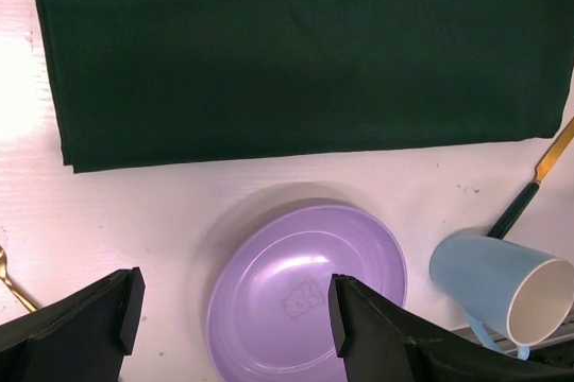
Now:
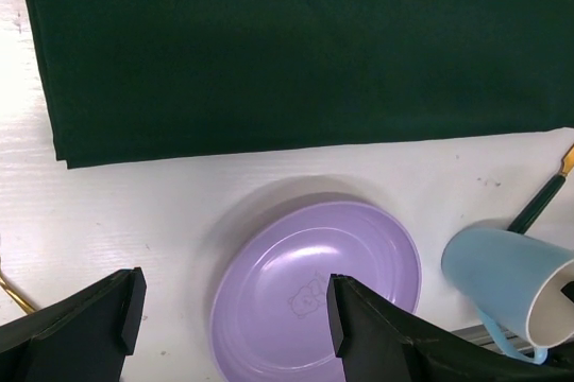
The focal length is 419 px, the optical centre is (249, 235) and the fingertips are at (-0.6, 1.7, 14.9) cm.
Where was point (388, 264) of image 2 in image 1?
[376, 267]
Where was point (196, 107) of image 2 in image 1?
[194, 117]
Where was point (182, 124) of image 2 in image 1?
[181, 133]
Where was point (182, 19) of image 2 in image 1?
[181, 37]
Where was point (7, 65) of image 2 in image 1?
[20, 77]
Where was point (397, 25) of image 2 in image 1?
[378, 43]
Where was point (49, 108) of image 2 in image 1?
[58, 117]
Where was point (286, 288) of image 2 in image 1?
[279, 289]
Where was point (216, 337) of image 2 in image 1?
[213, 338]
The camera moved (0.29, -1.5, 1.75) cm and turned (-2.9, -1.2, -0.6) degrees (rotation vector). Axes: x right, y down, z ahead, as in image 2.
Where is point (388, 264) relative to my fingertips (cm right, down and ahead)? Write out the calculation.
Same point in image 1: (376, 267)
Lens distortion: small
With the camera's turn undone = (376, 267) rotated by (2.9, 1.2, 0.6) degrees = (385, 247)
Shift in y = 247 − 264 = -17 px
Pixels from centre = 247 − 235 = 12 px
Depth = (focal length × move down − pixels from centre × move ahead) / shift = (419 × (-1.5) − 12 × 1.75) / (-17) = (-628.5 − 21) / (-17) = -649.5 / (-17) = 38.2 cm
Right of the camera = (x − centre x) × depth / focal length = (388 − 249) × 38.2 / 419 = 12.7 cm
Down from the camera = (y − centre y) × depth / focal length = (264 − 235) × 38.2 / 419 = 2.6 cm
Offset = (right, down, depth) − fingertips = (12.7, 2.6, 38.2) − (-0.6, 1.7, 14.9) = (13.3, 0.9, 23.3) cm
Is that point where the fingertips would close? no
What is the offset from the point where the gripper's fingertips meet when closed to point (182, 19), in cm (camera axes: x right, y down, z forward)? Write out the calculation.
Same point in image 1: (181, 37)
Lens distortion: small
With the camera's turn undone = (181, 37) rotated by (2.9, 1.2, 0.6) degrees = (191, 10)
Shift in x = 191 − 182 = 9 px, too small to triangulate
Estimated depth ≈ 25.4 cm
Right of the camera = (x − centre x) × depth / focal length = (182 − 249) × 25.4 / 419 = -4.1 cm
Down from the camera = (y − centre y) × depth / focal length = (19 − 235) × 25.4 / 419 = -13.1 cm
Offset = (right, down, depth) − fingertips = (-4.1, -13.1, 25.4) − (-0.6, 1.7, 14.9) = (-3.5, -14.8, 10.5) cm
Is that point where the fingertips would close? no
